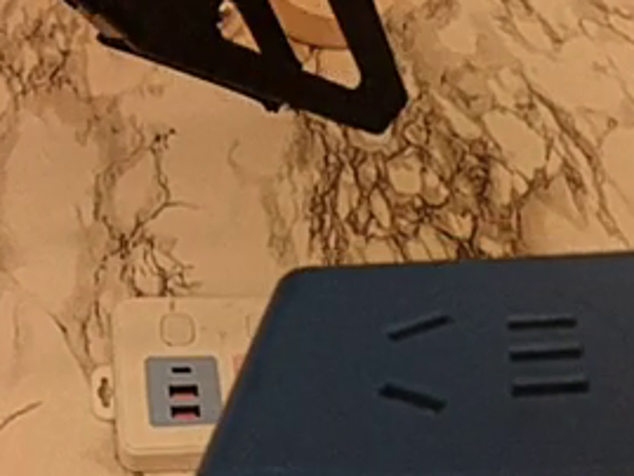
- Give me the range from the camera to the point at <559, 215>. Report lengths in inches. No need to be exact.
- approx. 20in
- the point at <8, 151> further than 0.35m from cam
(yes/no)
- yes
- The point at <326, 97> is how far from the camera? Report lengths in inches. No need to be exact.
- approx. 9in
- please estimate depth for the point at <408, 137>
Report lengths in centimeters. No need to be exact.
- approx. 53cm
